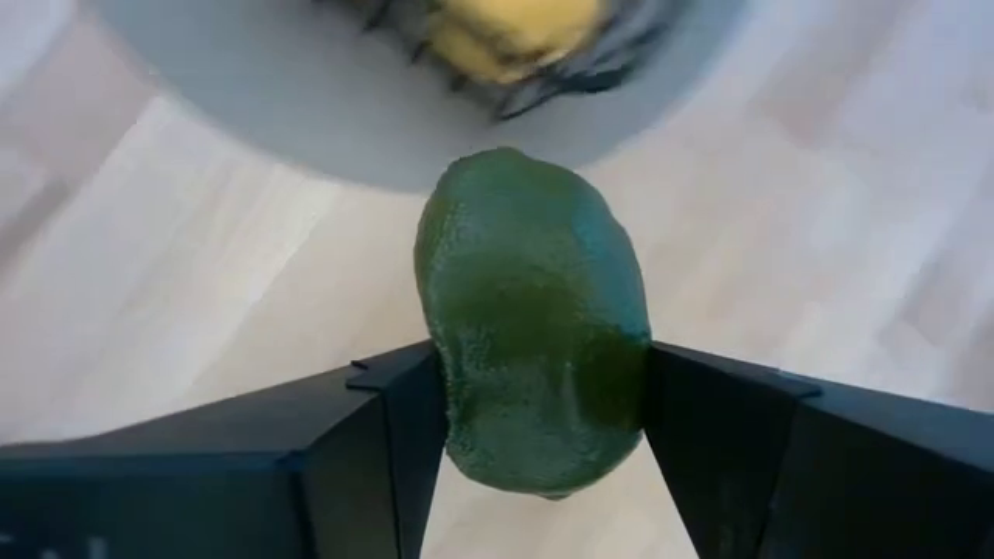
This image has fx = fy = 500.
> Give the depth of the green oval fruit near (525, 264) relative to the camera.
8.9 cm.
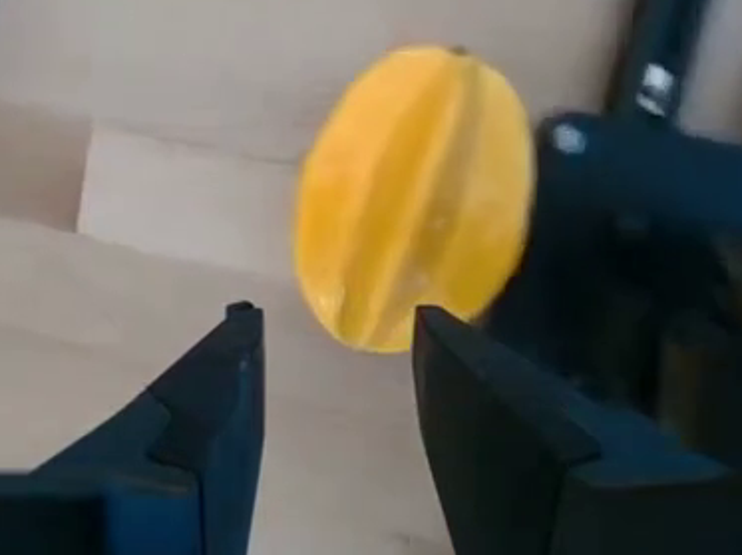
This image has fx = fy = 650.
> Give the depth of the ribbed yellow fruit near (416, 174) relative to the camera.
19.9 cm.
